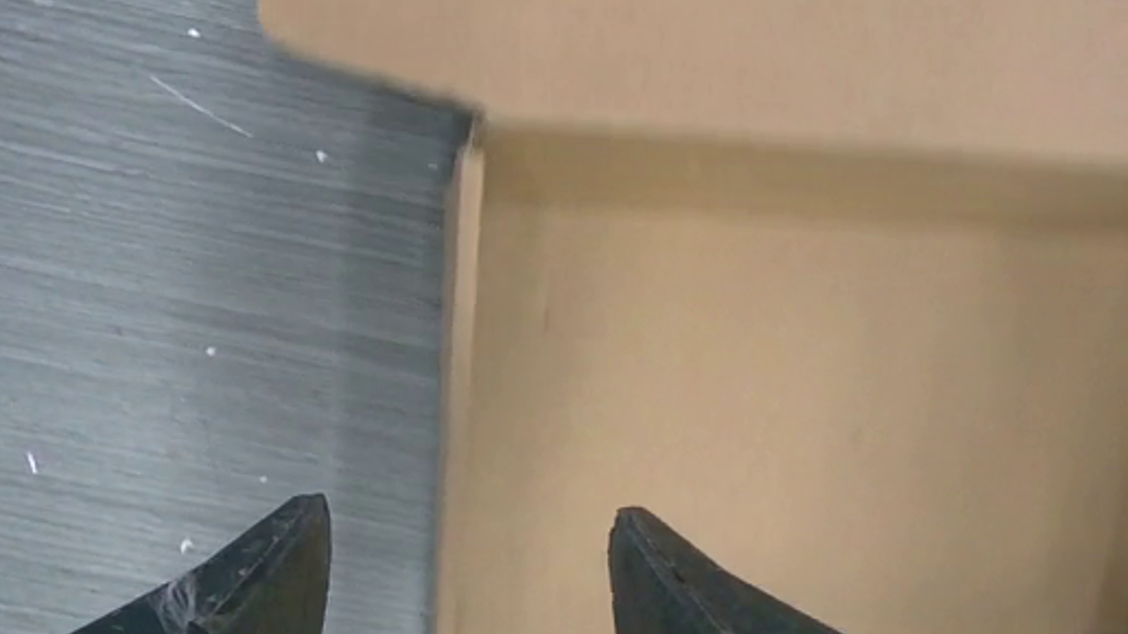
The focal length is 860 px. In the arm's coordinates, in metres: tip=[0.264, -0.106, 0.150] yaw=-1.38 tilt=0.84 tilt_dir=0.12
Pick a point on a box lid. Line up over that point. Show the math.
Box lid: at (912, 16)
Where the gripper would land: (431, 444)
Gap right in the image ≈ 0.130 m
Gap up in the image ≈ 0.125 m
Image right, in the arm's axes = (cos(yaw), sin(yaw)) = (cos(-1.38), sin(-1.38)) = (0.190, -0.982)
Image up, in the arm's axes = (-sin(yaw), cos(yaw)) = (0.982, 0.190)
Move = gap right * image right + gap up * image up = 0.130 * (0.190, -0.982) + 0.125 * (0.982, 0.190) = (0.147, -0.104) m
New position = tip + move = (0.264, -0.106) + (0.147, -0.104) = (0.411, -0.210) m
Length of the move = sqrt(0.147^2 + (-0.104)^2) = 0.180 m
Lined up already (within 0.02 m)? 0.180 >= 0.02, so no
